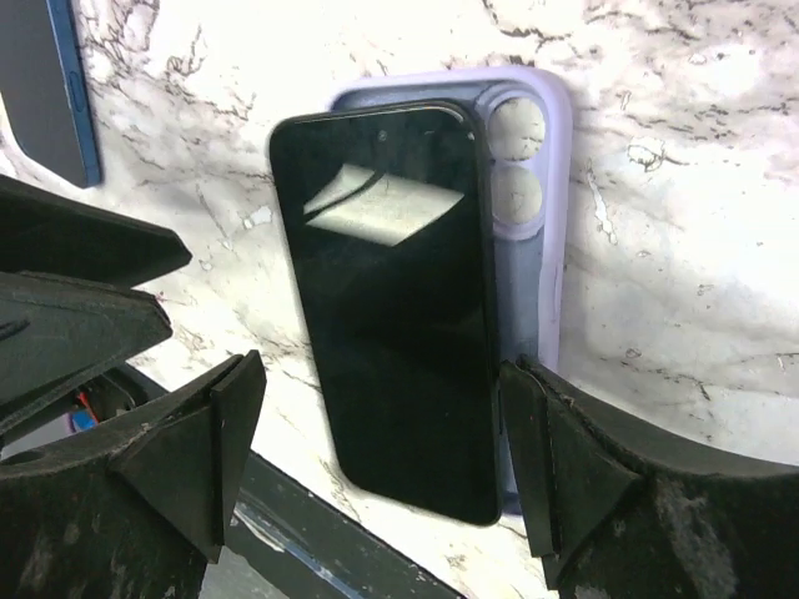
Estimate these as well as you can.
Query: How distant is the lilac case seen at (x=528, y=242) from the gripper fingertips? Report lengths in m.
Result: Around 0.057 metres.
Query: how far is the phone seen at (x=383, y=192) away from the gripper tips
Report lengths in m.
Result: Around 0.052 metres.
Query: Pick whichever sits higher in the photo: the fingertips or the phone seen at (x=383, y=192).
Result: The phone seen at (x=383, y=192).
